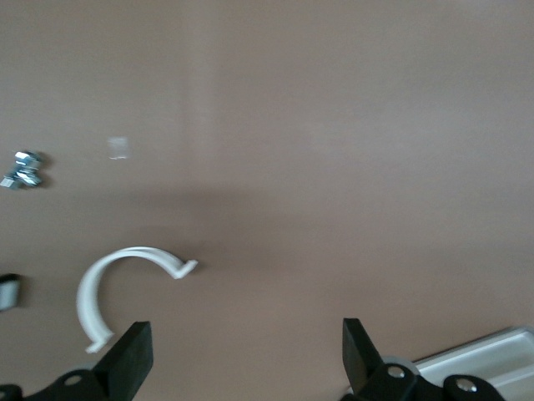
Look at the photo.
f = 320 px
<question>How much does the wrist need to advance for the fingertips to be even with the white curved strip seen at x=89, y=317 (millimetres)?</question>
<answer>~285 mm</answer>
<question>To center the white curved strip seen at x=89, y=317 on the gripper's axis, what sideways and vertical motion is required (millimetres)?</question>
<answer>left 248 mm, down 125 mm</answer>
